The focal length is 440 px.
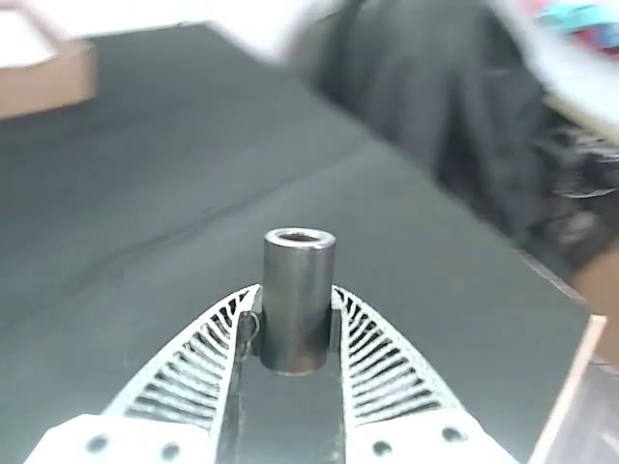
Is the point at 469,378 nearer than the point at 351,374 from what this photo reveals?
No

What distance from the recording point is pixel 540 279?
0.46 m

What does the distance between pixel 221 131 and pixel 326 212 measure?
5.94 inches

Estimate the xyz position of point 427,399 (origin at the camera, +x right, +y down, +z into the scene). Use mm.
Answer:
(24, 34, 88)

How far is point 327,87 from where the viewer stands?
2.225 feet

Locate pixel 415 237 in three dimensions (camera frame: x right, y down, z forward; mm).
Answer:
(111, 11, 451)

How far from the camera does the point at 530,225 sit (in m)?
0.88

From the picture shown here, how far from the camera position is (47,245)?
1.099ft

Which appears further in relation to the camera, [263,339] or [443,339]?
[443,339]

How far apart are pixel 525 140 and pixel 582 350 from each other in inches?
18.03

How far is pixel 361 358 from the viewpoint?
101mm

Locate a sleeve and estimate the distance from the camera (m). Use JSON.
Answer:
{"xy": [301, 266], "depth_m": 0.117}

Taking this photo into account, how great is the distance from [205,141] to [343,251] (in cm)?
19.0

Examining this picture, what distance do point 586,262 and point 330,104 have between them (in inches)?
36.93

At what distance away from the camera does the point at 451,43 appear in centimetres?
65.8

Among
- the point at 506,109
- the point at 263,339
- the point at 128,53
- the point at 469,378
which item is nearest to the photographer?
the point at 263,339

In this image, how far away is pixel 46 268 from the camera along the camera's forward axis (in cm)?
32.2

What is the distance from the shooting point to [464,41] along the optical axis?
66.6cm
